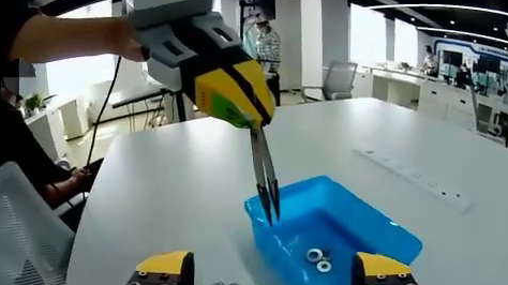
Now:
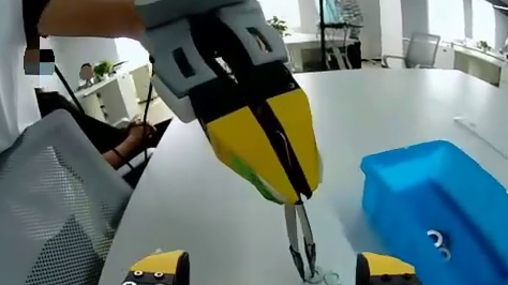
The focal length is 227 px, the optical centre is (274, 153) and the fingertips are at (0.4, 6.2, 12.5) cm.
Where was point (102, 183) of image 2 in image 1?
[49, 228]
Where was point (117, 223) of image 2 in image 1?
[67, 263]
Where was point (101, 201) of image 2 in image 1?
[46, 244]
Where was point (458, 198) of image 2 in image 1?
[340, 220]
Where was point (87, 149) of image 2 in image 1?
[33, 197]
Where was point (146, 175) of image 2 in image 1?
[85, 214]
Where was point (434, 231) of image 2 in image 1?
[315, 249]
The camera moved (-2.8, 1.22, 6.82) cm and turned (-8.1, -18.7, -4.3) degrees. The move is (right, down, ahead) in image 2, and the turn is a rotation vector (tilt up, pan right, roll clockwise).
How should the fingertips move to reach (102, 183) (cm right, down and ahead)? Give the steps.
Match in image 1: (49, 228)
Lens distortion: too large to triangulate
Depth by eye ≈ 22.7 cm
Right of the camera ≈ -22.0 cm
Down from the camera ≈ 3.8 cm
From the fingertips = (right, down, depth) - fingertips = (-22.0, 3.8, 22.7) - (0.4, 6.2, 12.5) = (-22.4, -2.4, 10.2) cm
Between the fingers? no
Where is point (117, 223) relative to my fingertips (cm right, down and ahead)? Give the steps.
Match in image 1: (67, 263)
Lens distortion: too large to triangulate
Depth by eye ≈ 22.8 cm
Right of the camera ≈ -20.0 cm
Down from the camera ≈ 8.8 cm
From the fingertips = (right, down, depth) - fingertips = (-20.0, 8.8, 22.8) - (0.4, 6.2, 12.5) = (-20.4, 2.6, 10.3) cm
Between the fingers? no
